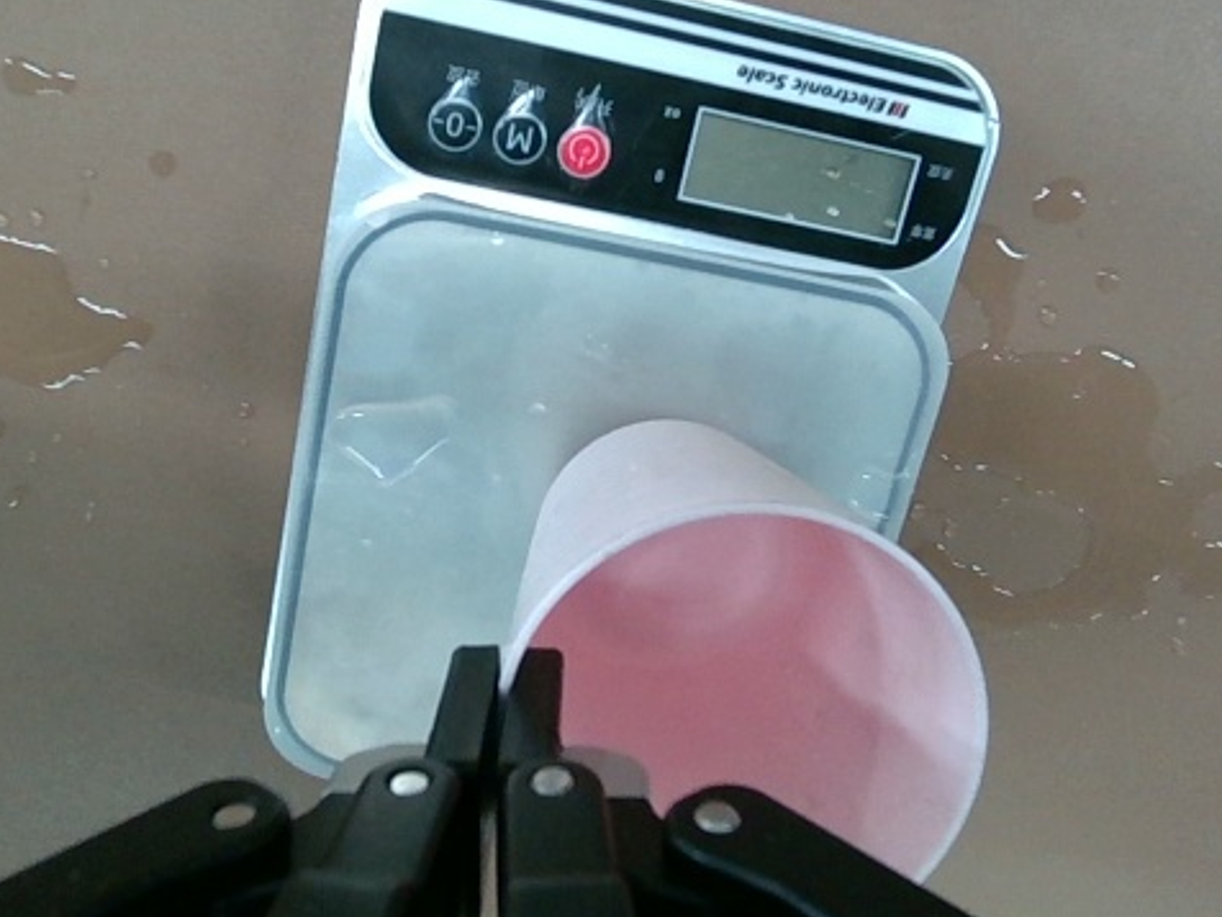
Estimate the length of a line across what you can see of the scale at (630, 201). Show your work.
Actual size ~ 14.5 cm
Edges: (311, 343), (928, 437)
Size in the image = sqrt((928 - 311)**2 + (437 - 343)**2) = 624 px
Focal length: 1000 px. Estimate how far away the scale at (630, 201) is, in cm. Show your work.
Depth = focal length * actual size / size in the image = 1000 * 14.5 / 624 = 23.2 cm
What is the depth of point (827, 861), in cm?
10.2
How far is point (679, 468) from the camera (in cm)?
18.2
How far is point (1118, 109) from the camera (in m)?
0.252
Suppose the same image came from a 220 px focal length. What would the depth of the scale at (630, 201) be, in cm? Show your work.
Depth = focal length * actual size / size in the image = 220 * 14.5 / 624 = 5.1 cm
